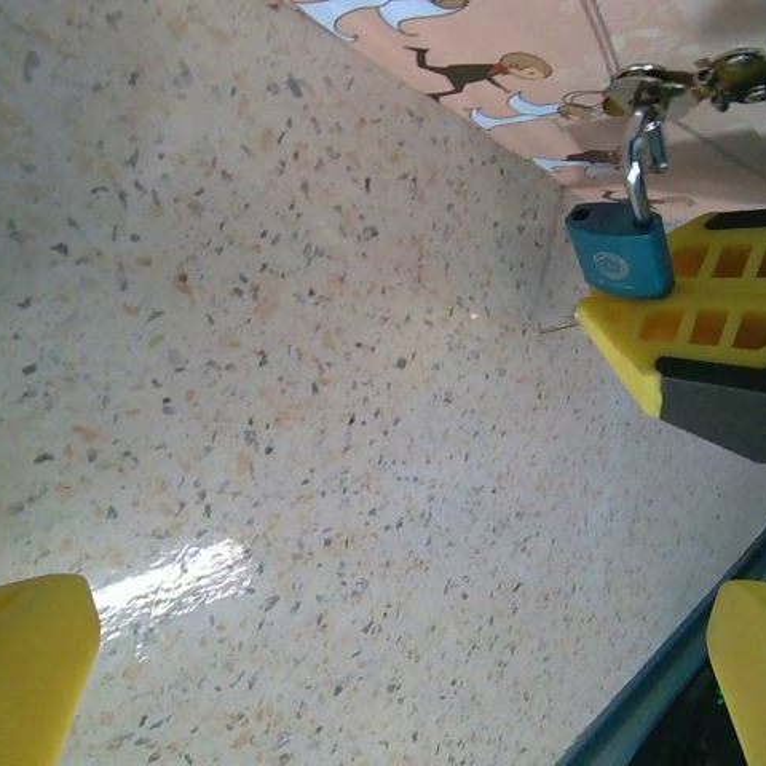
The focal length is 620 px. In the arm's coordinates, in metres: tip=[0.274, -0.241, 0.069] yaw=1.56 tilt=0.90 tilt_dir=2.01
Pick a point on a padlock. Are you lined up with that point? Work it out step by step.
Padlock: pixel (618, 240)
Where the gripper would land if it went straight down: (198, 520)
Offset right in the image ≈ 0.085 m
Offset up in the image ≈ 0.061 m
Image right, in the arm's axes = (cos(yaw), sin(yaw)) = (cos(1.56), sin(1.56)) = (0.011, 1.000)
Image up, in the arm's axes = (-sin(yaw), cos(yaw)) = (-1.000, 0.011)
Move = offset right × image right + offset up × image up = 0.085 × (0.011, 1.000) + 0.061 × (-1.000, 0.011) = (-0.060, 0.086) m
Target = tip + move = (0.274, -0.241) + (-0.060, 0.086) = (0.214, -0.155) m
Distance to move = √((-0.060)² + 0.086²) = 0.105 m
Lined up (within 0.02 m)? 0.105 ≥ 0.02, so no
